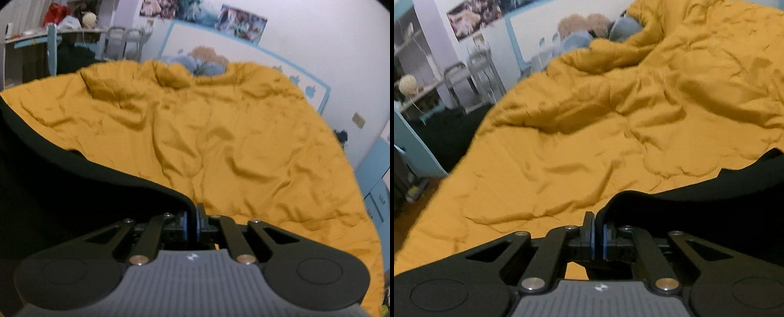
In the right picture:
What's the spatial distance between the yellow quilt near column 630, row 111 and point column 548, row 32 (centimeters)? Format: JSON -> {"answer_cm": 130.8}
Which is farther away in this picture, the yellow quilt near column 630, row 111 or point column 590, row 62? Format: JSON -> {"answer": "point column 590, row 62"}
From this vantage point, how far off is point column 424, row 156 (centimeters)? Format: JSON -> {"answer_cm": 79.8}
Using depth, how far is point column 501, row 189 from point column 468, row 20 (centimeters)? Format: JSON -> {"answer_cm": 171.0}
How far into the scene is point column 468, row 20, counting from the camera (centimeters)? Format: JSON -> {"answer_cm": 138.9}
